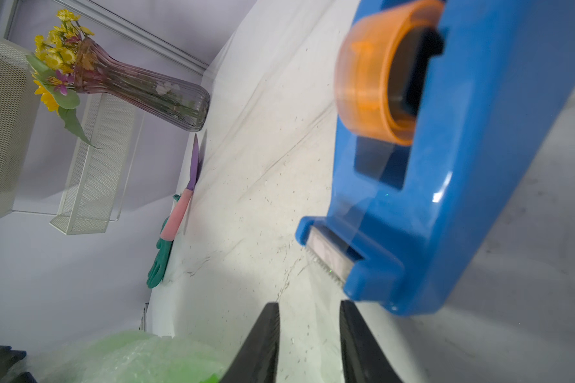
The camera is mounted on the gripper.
Q1. Distance of the blue tape dispenser from the gripper fingertips?
a: 3.4 cm b: 4.7 cm c: 9.4 cm d: 6.7 cm
A1. c

